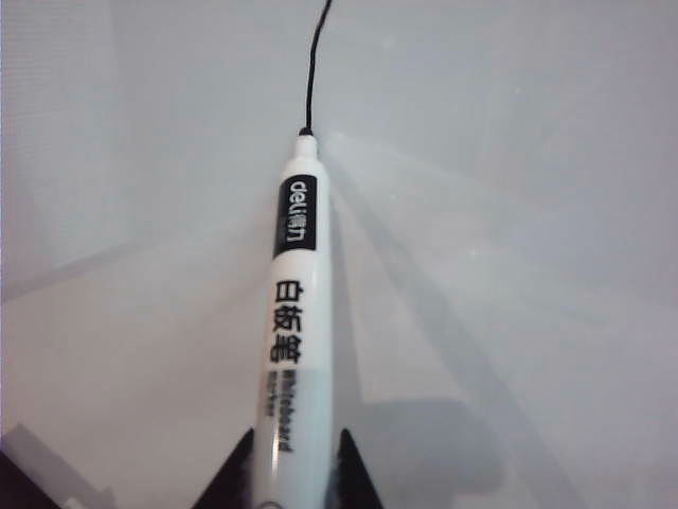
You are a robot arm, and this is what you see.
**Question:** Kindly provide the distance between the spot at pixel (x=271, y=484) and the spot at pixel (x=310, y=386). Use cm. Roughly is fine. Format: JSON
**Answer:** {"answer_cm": 2}

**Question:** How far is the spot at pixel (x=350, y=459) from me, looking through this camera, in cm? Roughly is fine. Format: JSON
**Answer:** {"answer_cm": 9}

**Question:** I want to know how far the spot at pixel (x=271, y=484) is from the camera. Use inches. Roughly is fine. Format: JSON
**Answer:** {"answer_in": 3}

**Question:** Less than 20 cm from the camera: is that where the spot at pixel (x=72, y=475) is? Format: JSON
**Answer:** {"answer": false}

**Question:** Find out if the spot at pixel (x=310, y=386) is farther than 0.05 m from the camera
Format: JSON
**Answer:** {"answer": true}

